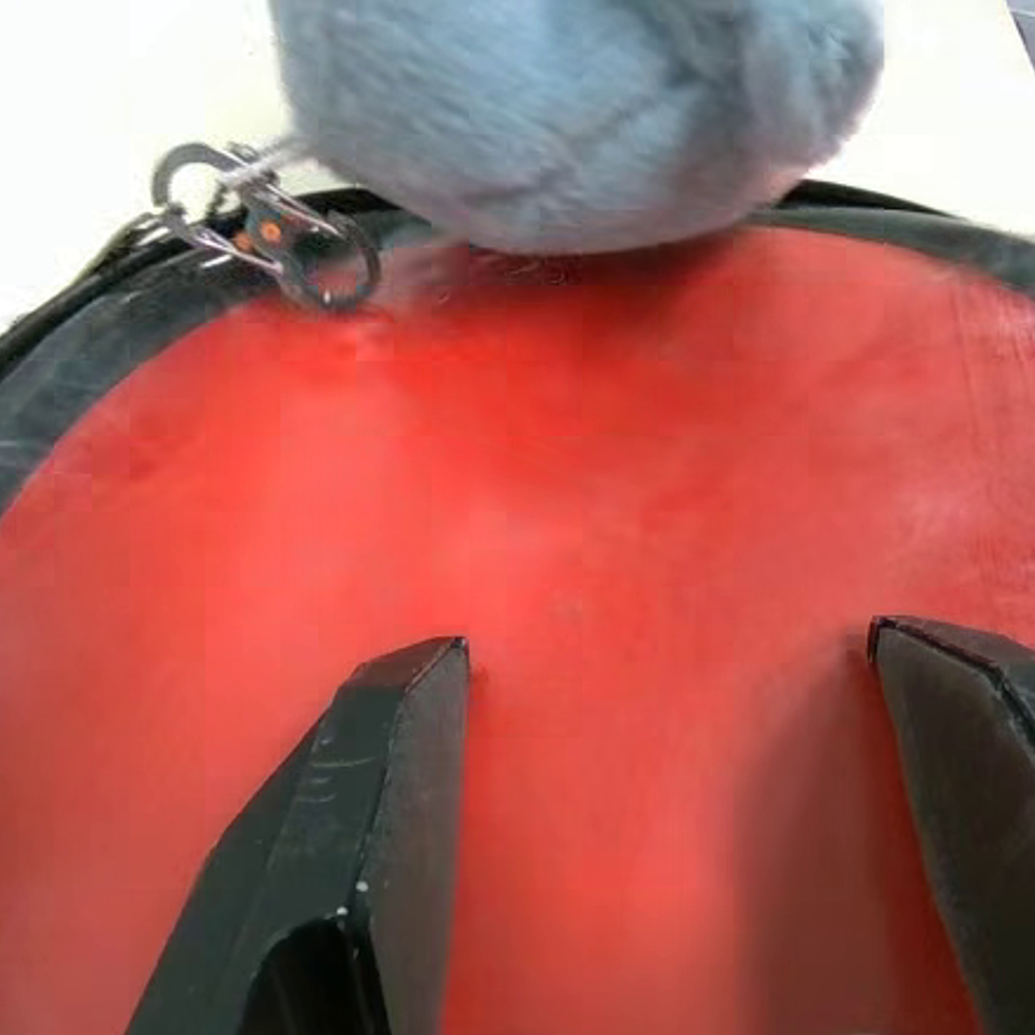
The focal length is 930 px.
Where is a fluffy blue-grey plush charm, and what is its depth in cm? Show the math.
Location: (548, 119)
Edges: (295, 117), (856, 117)
Apparent size = 856 − 295 = 561 px
Actual size ≈ 6.5 cm
Depth = focal length × actual size / apparent size = 930 × 6.5 / 561 = 10.8 cm
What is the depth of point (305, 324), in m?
0.141
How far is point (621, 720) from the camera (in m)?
0.109
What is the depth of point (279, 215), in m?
0.143
